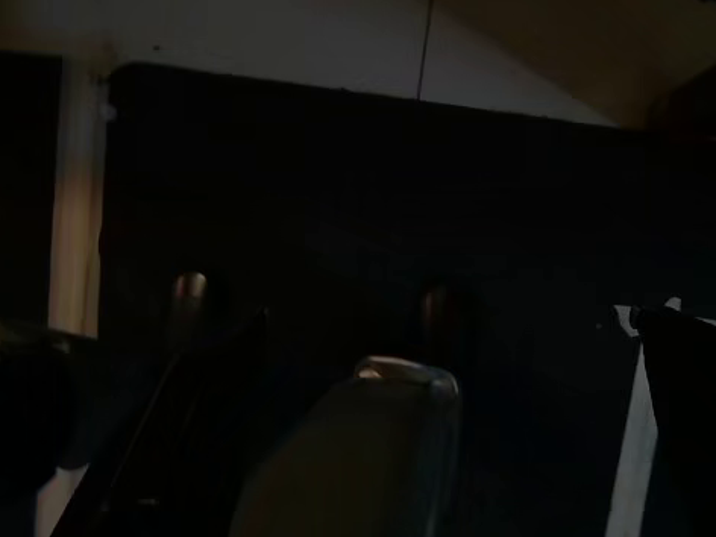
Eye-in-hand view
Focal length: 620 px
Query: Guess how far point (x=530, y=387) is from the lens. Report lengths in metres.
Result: About 0.645 metres
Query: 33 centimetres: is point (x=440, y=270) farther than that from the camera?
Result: Yes
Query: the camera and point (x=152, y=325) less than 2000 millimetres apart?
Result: Yes
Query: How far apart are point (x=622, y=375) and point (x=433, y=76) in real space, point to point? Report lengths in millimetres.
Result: About 373 millimetres
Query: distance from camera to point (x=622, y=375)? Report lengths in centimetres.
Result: About 62.8 centimetres
